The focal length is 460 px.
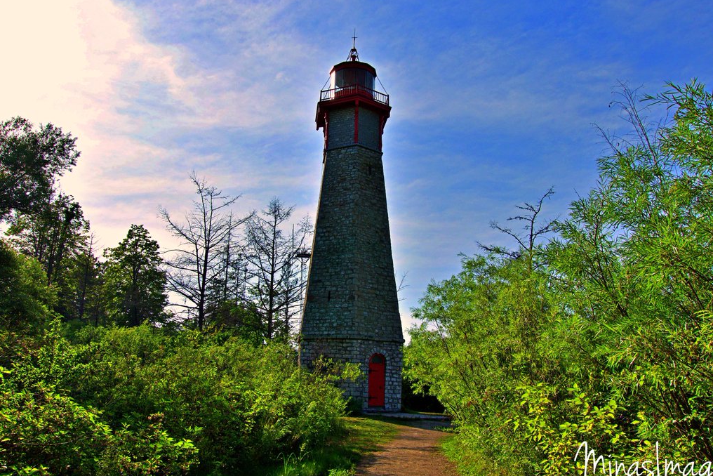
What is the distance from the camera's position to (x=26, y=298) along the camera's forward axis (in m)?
14.6

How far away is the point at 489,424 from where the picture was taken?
295 inches

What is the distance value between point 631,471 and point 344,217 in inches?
676

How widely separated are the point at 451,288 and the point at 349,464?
19.8 ft

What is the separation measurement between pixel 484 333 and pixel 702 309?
5656 millimetres

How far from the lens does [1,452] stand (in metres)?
3.73

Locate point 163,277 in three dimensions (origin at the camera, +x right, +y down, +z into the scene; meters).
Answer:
(-11.23, 2.29, 25.99)

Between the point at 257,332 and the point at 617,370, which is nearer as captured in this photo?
the point at 617,370

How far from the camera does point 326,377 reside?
12.9 m

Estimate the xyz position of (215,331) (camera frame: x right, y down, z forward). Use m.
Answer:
(-4.81, 3.17, 15.30)

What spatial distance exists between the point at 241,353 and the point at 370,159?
40.6 ft

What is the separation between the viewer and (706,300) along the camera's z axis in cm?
333

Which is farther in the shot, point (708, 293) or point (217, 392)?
point (217, 392)

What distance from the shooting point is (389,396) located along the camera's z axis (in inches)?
787

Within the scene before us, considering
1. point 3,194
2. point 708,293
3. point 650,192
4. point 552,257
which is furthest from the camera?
point 3,194

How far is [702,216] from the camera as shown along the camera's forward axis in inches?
139

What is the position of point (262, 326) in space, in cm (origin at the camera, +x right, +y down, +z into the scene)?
(-545, 513, 2624)

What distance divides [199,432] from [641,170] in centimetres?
602

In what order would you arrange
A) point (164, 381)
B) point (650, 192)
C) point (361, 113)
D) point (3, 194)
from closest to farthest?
1. point (650, 192)
2. point (164, 381)
3. point (3, 194)
4. point (361, 113)

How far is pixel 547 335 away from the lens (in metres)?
5.09

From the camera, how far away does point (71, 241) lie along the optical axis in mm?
31851

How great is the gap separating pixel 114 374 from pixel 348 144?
1654 centimetres

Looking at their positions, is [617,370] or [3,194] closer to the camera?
[617,370]
